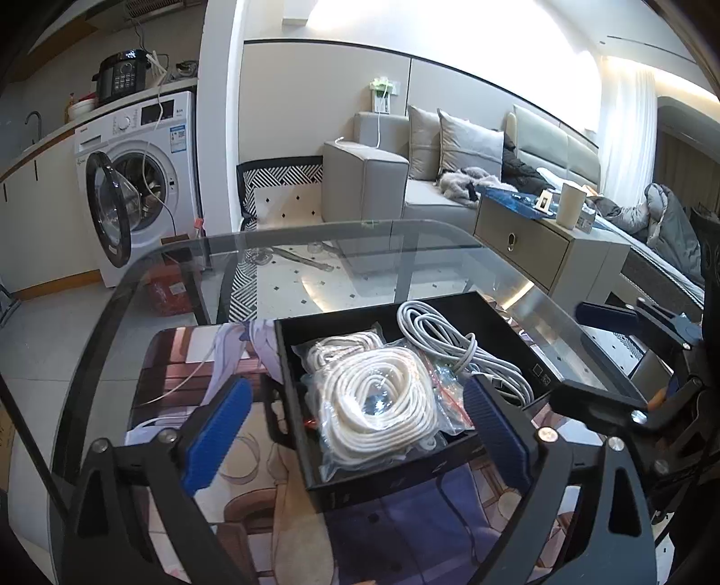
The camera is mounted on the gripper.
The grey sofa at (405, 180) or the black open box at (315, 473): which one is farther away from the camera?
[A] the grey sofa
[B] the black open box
A
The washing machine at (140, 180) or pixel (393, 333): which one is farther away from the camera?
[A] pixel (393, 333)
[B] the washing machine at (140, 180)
B
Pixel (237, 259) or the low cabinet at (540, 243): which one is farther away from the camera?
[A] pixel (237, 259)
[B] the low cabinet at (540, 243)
B
